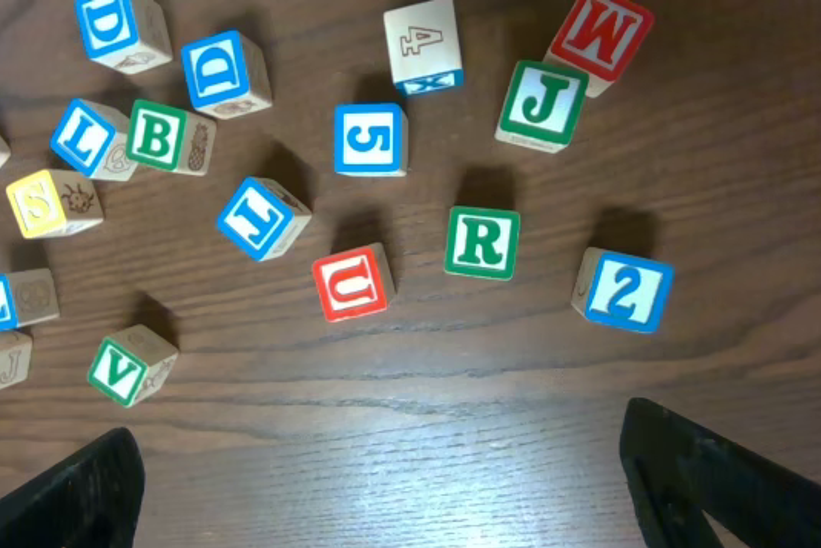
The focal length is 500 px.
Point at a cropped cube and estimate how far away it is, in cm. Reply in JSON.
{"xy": [431, 75], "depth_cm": 21.5}
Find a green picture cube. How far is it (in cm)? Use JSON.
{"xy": [482, 235], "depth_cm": 21.7}
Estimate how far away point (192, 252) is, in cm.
28.0
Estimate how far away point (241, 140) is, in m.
0.265
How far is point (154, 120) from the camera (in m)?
0.241
